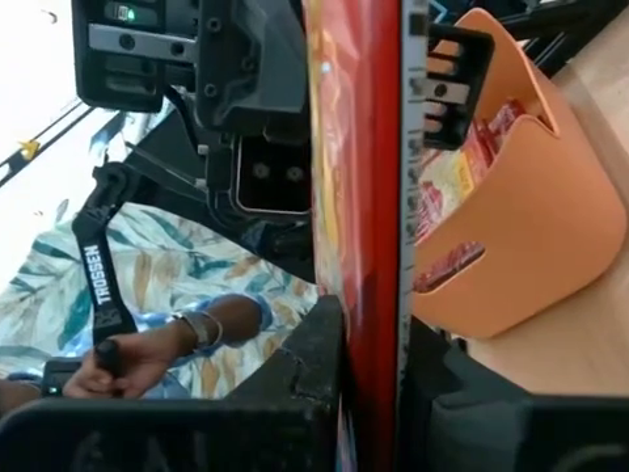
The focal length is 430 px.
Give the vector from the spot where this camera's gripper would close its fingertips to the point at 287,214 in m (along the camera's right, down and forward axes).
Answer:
(-0.022, -0.030, 0.114)

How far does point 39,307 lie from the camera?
6.479 ft

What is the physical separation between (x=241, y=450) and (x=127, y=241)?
99.42 inches

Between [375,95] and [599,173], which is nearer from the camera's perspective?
[375,95]

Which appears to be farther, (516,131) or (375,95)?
(516,131)

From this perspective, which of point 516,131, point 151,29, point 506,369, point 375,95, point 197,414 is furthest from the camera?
point 506,369

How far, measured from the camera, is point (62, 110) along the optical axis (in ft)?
8.87

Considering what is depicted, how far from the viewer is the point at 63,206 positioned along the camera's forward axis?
2.47 metres

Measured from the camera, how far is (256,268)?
98.39 inches

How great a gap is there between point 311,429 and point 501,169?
0.701 ft

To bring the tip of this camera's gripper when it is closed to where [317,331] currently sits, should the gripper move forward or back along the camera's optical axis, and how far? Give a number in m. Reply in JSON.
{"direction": "back", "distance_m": 0.028}

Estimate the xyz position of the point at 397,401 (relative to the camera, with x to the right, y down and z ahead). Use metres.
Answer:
(0.014, 0.027, 0.070)

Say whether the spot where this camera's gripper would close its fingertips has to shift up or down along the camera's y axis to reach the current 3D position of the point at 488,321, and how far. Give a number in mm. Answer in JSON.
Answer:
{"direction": "down", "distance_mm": 42}

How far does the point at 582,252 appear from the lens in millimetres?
252

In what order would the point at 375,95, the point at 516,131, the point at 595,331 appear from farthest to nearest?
the point at 595,331
the point at 516,131
the point at 375,95

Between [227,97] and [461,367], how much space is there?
0.14 m

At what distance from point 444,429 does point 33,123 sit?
3194 millimetres

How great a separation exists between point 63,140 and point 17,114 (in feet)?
0.94

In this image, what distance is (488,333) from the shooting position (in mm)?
311

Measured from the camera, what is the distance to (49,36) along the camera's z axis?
2.76m

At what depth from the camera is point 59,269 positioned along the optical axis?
2.08m

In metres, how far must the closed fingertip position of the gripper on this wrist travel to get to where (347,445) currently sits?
0.04

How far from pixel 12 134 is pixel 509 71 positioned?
2.98m

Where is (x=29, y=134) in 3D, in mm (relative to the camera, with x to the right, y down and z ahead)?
(-1771, -630, 2569)

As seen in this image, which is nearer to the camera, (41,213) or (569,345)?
(569,345)

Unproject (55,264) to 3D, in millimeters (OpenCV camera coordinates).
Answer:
(-1304, 142, 2088)

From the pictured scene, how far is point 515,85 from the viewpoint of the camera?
15.54 inches
